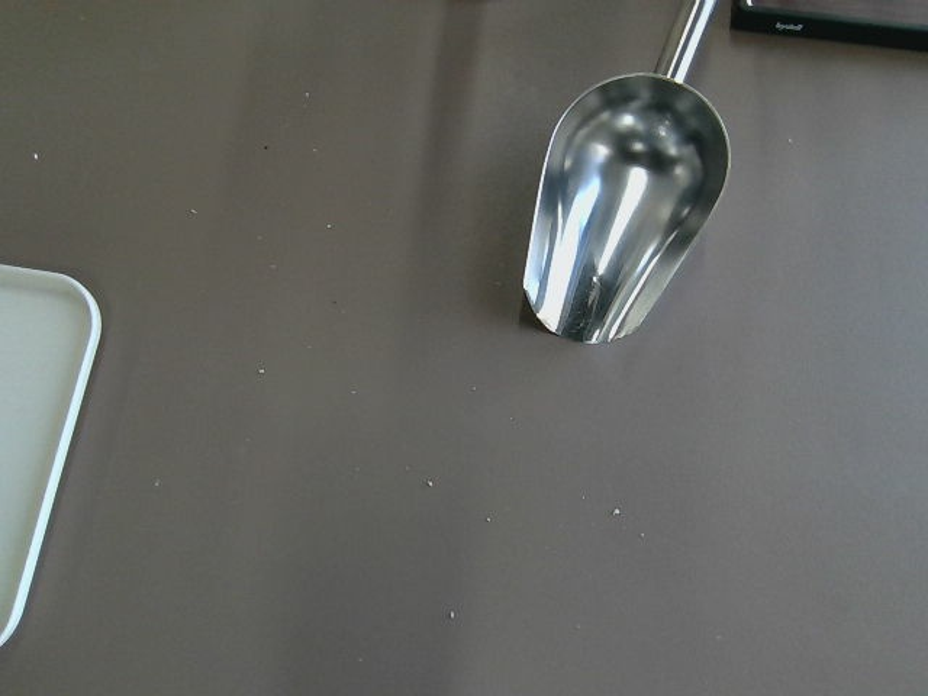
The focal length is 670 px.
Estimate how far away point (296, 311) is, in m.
0.40
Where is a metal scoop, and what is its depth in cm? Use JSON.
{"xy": [624, 231], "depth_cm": 37.4}
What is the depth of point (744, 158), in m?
0.40
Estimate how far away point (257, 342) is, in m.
0.39
